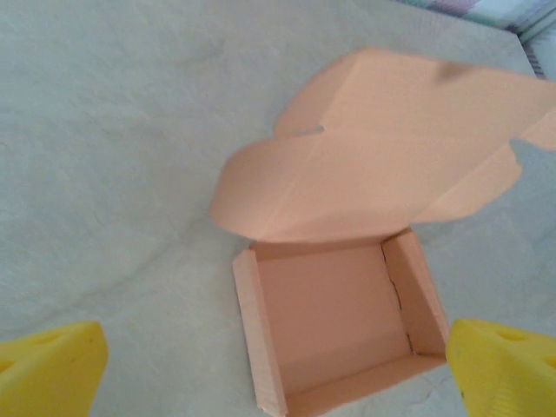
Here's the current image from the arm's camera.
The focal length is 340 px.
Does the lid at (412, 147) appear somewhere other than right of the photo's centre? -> No
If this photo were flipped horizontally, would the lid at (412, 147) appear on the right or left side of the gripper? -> Left
